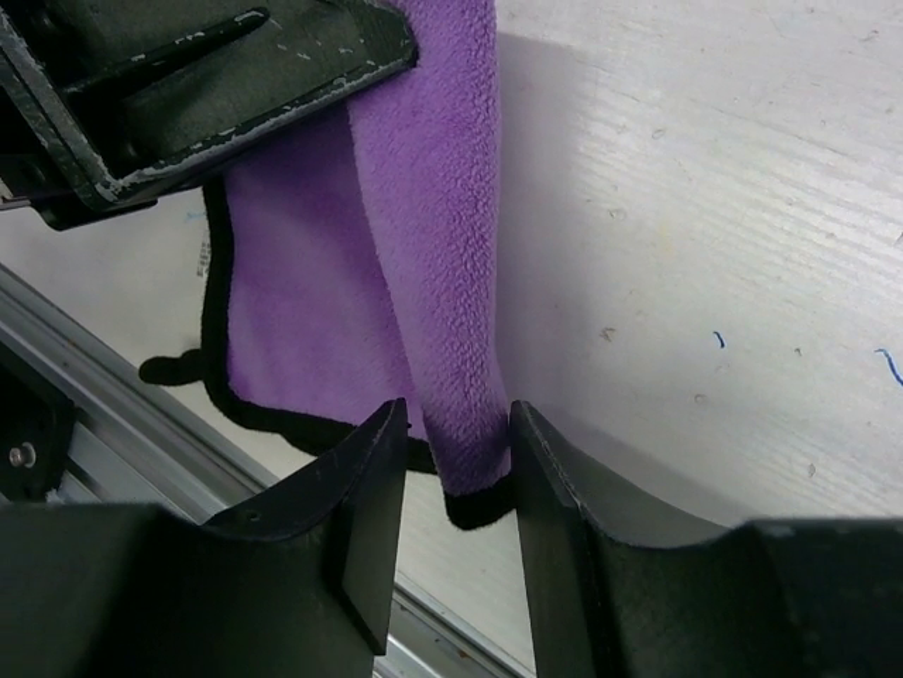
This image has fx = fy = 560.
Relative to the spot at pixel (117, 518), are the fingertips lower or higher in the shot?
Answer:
The fingertips are higher in the shot.
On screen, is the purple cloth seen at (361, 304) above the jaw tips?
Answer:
Yes.
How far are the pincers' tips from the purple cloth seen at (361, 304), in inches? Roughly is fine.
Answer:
The gap is 2 inches.
